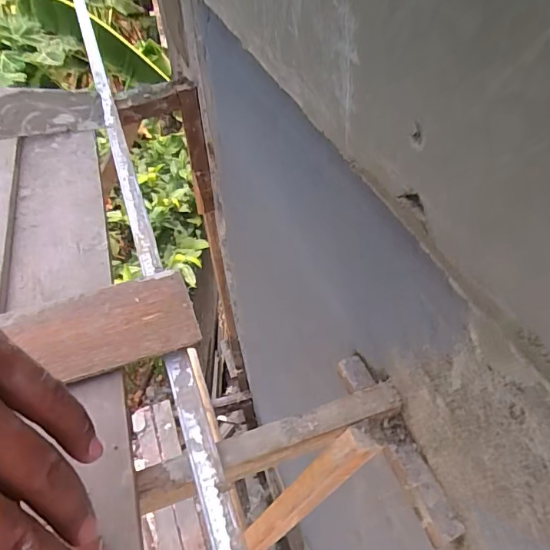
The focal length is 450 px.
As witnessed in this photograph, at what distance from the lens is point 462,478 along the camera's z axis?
55.6cm

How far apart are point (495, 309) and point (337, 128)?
0.255 m

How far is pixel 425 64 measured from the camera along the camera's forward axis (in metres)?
0.305

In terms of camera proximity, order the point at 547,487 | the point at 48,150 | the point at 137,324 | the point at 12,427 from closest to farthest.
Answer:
the point at 12,427 < the point at 547,487 < the point at 137,324 < the point at 48,150

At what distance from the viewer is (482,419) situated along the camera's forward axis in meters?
0.469

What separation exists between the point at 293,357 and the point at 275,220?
2.985 ft

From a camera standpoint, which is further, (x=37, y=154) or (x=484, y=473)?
(x=37, y=154)

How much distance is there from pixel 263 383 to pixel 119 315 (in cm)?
193.3

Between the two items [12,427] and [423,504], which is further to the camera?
[423,504]

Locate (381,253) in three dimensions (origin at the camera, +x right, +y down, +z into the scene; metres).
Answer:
(0.465, -0.096, 1.983)

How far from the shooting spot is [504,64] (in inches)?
9.92

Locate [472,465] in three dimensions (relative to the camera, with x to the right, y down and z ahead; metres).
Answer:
(0.227, 0.220, 0.522)

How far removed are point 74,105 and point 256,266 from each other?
1112mm

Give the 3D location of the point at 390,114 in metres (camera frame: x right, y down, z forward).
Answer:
(0.094, -0.130, 0.367)

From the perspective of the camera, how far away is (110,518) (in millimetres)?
533

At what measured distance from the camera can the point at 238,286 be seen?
7.173 ft

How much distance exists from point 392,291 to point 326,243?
43.1 cm

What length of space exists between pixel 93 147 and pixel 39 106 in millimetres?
167

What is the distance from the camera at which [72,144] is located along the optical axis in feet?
3.738

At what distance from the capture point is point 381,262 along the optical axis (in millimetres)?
2013

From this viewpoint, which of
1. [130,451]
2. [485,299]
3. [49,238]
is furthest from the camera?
[49,238]

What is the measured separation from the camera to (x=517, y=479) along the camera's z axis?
449 mm

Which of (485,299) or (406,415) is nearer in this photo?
(485,299)
